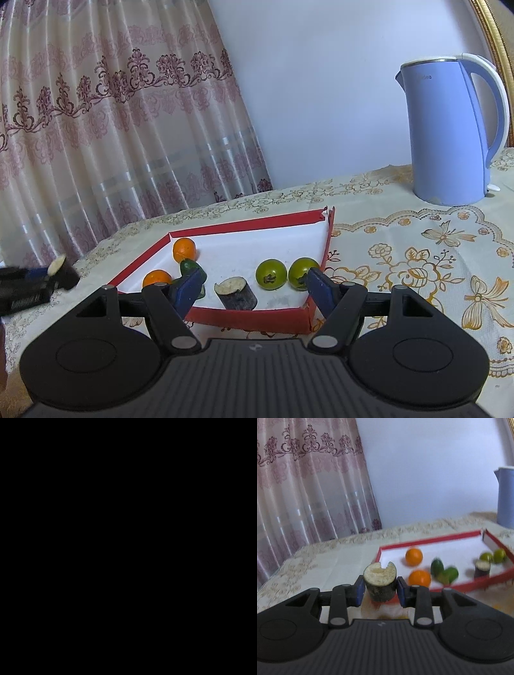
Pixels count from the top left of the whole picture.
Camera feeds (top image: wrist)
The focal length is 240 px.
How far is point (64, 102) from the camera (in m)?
0.670
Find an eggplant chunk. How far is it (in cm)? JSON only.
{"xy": [236, 294], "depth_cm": 22.4}
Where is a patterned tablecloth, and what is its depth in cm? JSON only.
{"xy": [418, 257], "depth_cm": 21.7}
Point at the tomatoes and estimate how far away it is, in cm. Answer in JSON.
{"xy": [271, 274], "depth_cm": 24.5}
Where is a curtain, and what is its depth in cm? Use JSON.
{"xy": [112, 129], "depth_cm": 80.7}
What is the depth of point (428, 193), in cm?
30.9
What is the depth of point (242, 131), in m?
1.298
